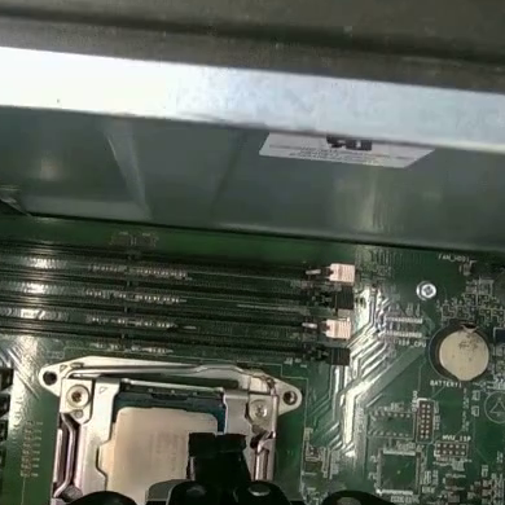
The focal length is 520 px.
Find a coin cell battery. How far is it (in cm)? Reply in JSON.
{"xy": [459, 352], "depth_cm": 19.9}
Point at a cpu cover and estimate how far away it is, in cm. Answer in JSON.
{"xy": [167, 390], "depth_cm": 19.7}
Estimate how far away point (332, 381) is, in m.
0.203
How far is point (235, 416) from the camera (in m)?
0.193
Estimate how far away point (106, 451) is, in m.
0.192
